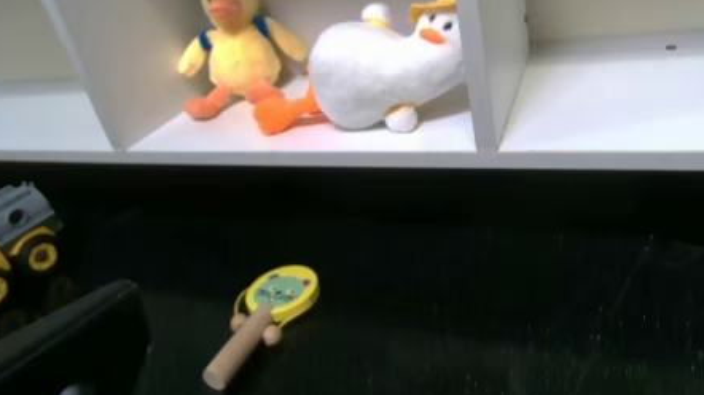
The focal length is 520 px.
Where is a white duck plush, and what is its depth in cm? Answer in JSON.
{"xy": [383, 72], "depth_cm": 34.7}
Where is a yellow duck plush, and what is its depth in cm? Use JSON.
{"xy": [244, 66], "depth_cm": 47.1}
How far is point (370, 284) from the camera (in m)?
0.361
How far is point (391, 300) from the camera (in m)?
0.343
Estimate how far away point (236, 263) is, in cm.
41.2
